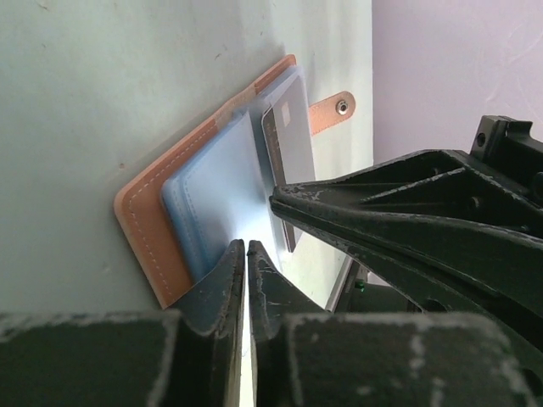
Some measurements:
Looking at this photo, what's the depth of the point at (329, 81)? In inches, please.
Estimated at 12.5 inches.

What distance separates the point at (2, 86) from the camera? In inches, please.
I'd say 2.8 inches.

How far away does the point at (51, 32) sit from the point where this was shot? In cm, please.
8.1 centimetres.

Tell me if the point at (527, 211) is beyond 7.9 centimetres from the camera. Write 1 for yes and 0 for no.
1

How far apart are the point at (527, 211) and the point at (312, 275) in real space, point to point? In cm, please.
Looks like 19.3 centimetres.

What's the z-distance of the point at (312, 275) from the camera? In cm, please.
Its depth is about 30.0 centimetres.

